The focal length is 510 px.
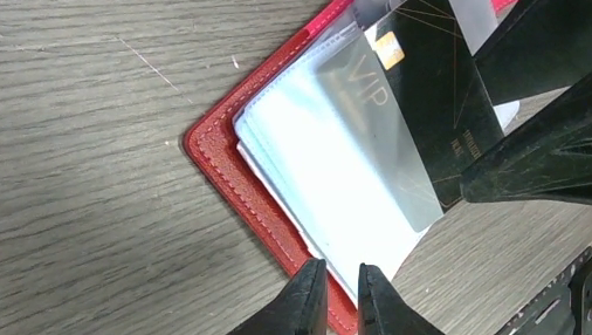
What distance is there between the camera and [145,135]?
144 millimetres

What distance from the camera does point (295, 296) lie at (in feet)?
0.36

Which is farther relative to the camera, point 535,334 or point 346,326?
point 535,334

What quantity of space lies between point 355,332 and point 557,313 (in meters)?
0.23

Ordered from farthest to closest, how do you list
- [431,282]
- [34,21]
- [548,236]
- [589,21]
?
[548,236]
[431,282]
[589,21]
[34,21]

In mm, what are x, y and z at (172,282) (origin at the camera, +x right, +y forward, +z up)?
(-36, 152, -34)

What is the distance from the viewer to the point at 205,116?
15.5 cm

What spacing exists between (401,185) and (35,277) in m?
0.13

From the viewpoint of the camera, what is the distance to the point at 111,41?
0.450ft

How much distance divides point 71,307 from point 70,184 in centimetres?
3.2

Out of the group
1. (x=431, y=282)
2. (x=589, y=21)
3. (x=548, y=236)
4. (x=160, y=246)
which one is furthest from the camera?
(x=548, y=236)

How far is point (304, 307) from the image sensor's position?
0.10 meters

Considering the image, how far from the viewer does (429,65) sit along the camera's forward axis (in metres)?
0.18

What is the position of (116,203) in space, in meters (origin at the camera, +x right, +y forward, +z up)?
(-0.047, 0.140, -0.010)

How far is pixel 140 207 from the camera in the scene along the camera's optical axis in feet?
0.47

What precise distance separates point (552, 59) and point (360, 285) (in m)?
0.12

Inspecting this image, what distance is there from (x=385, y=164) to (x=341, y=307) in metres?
0.06

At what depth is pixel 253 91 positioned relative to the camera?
0.16 metres

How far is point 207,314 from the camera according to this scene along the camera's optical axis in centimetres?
16.0

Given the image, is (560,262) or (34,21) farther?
(560,262)

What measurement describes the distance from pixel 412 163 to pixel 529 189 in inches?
1.84

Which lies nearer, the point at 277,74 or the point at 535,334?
the point at 277,74

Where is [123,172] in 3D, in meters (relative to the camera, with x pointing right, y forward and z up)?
(-0.046, 0.141, -0.002)
